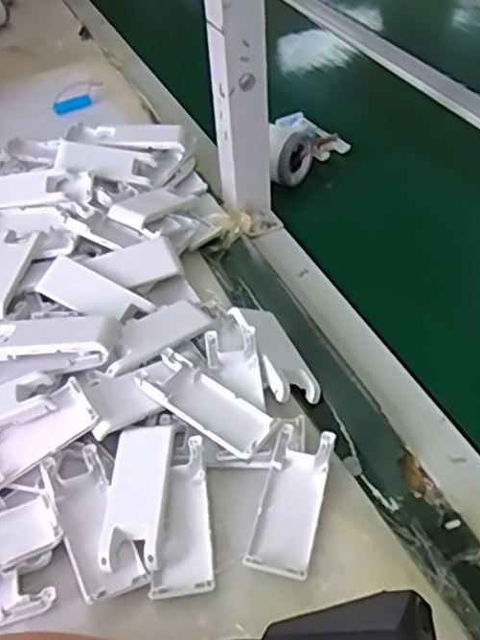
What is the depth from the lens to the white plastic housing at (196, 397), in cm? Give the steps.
Edge pixels: (141, 374), (256, 452)
Physical size across the line of sight ~ 9.9 cm
Size in pixels = sqrt((256 - 141)**2 + (452 - 374)**2) = 139 px
Focal length ~ 650 px
Distance = focal length * physical size / size in pixels = 650 * 9.9 / 139 = 46.3 cm
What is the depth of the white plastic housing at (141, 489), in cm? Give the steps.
Edge pixels: (129, 428), (111, 571)
Physical size across the line of sight ~ 9.5 cm
Size in pixels = sqrt((129 - 111)**2 + (571 - 428)**2) = 144 px
Distance = focal length * physical size / size in pixels = 650 * 9.5 / 144 = 42.9 cm
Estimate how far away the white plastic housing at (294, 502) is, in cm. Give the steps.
Edge pixels: (290, 426), (260, 569)
Physical size across the line of sight ~ 9.5 cm
Size in pixels = sqrt((290 - 260)**2 + (569 - 426)**2) = 146 px
Distance = focal length * physical size / size in pixels = 650 * 9.5 / 146 = 42.3 cm
